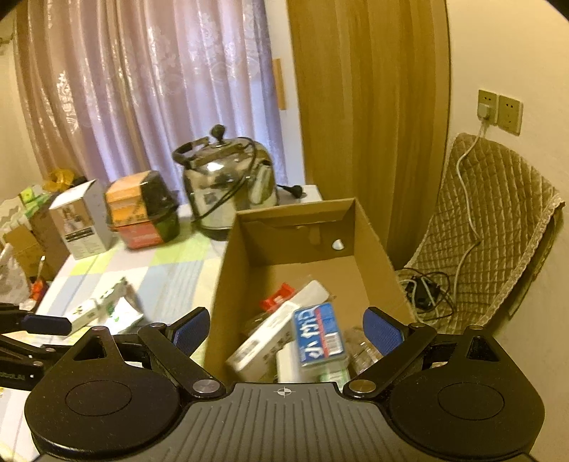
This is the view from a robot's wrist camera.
From where the picture was taken, the spot at (312, 156) is about 29.5 in away.
The spot at (93, 93) has a depth from the camera of 43.7 in.
Between the spot at (259, 206) and the spot at (78, 349), the one lying at greater depth is the spot at (259, 206).
Comparing the spot at (308, 213) with the spot at (364, 184), the object at greater depth is the spot at (364, 184).
Seen from the camera, the spot at (112, 173) lies at a depth of 57.0 in.
The Euclidean distance from the spot at (364, 184) to the spot at (112, 173) measures 61.4 in.
